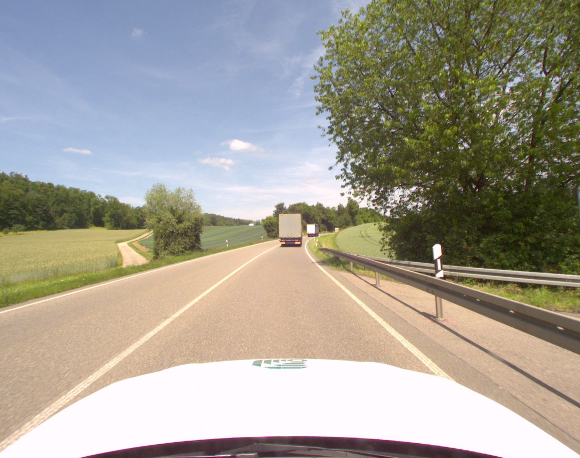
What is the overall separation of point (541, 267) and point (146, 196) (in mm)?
38481

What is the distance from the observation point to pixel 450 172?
11888 mm

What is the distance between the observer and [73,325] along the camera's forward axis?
5659 millimetres

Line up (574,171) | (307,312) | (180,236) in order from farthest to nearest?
(180,236), (574,171), (307,312)

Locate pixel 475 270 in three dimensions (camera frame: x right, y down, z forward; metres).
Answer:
(5.53, 1.25, 10.39)

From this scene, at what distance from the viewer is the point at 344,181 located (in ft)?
53.1

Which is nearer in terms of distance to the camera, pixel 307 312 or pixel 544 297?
pixel 307 312

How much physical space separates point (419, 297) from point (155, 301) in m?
6.26

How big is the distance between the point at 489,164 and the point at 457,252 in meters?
3.18

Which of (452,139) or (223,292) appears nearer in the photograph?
(223,292)

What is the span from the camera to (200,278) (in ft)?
38.5

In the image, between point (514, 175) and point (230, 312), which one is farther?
point (514, 175)

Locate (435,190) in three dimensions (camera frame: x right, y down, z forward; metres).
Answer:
(5.70, -1.50, 13.57)

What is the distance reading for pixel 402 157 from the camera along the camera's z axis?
12.1m

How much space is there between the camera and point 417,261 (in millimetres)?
14335

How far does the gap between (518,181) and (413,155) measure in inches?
133

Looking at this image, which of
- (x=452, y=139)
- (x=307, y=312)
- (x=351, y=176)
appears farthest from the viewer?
(x=351, y=176)

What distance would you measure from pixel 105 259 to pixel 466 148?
111 ft

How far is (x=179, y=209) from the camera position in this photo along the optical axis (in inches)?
1499

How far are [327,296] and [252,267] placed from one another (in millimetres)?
8118

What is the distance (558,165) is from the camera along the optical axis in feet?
33.0

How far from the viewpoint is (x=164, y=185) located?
39.8m

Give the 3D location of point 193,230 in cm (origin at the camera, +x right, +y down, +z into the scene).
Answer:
(-1132, 21, 3875)
